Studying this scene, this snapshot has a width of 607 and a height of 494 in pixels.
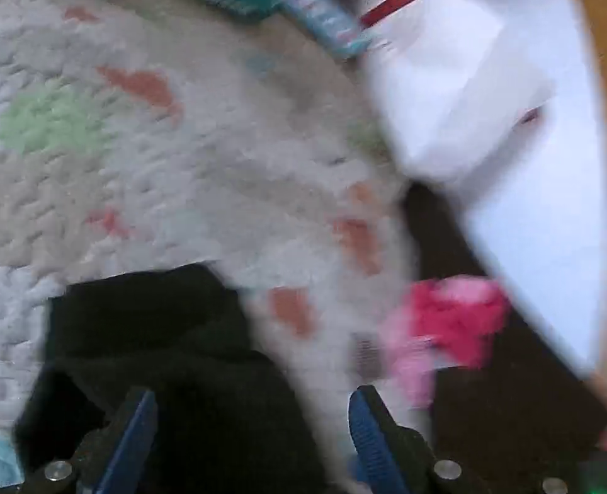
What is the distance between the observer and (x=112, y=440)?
7.3 cm

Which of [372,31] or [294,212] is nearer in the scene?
[294,212]

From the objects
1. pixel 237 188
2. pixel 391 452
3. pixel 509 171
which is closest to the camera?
pixel 391 452

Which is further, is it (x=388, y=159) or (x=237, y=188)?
(x=388, y=159)

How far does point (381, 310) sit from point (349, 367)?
116mm

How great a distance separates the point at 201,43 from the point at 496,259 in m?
0.664

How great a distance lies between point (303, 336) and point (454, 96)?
1.582 feet

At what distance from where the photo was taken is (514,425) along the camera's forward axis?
0.415 metres

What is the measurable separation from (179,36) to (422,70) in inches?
15.55

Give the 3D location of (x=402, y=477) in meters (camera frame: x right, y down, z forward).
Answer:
(0.022, 0.048, 0.070)

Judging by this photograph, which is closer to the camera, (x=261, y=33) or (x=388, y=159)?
(x=261, y=33)

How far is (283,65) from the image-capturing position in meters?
0.566

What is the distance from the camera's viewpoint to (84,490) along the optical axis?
55mm

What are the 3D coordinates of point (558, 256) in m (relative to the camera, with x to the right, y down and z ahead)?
(0.506, 0.003, 0.644)

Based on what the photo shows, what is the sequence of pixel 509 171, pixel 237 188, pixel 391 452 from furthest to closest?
1. pixel 509 171
2. pixel 237 188
3. pixel 391 452

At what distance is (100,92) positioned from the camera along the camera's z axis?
0.911ft

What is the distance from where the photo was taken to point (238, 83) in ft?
1.552

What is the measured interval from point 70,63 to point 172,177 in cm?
14.4

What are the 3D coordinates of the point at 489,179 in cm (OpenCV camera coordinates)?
(39.4, -14.9, 74.3)

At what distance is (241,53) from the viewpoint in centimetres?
51.7

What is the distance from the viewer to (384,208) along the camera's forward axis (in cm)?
64.6

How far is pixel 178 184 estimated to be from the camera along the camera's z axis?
315 millimetres

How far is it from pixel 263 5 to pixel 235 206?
32.1 centimetres
